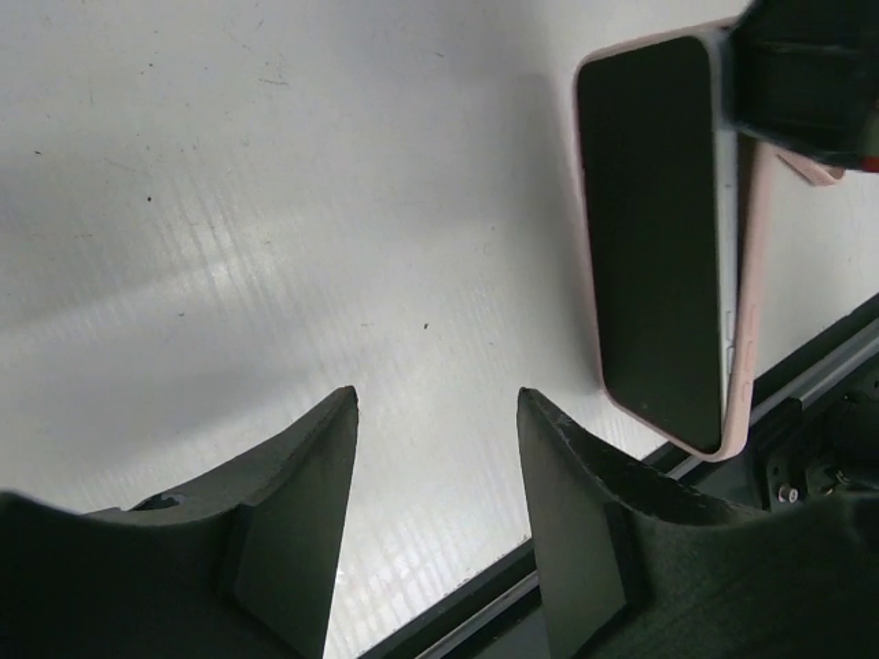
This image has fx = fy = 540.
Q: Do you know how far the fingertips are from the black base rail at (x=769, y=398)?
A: About 317 mm straight-line.
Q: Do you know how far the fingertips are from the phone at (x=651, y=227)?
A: About 110 mm straight-line.
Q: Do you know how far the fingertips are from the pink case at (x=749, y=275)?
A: About 115 mm straight-line.
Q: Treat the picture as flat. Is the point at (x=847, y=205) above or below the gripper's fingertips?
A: In the picture, the point at (x=847, y=205) is above the gripper's fingertips.
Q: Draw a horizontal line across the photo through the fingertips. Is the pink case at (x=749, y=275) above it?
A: Yes.
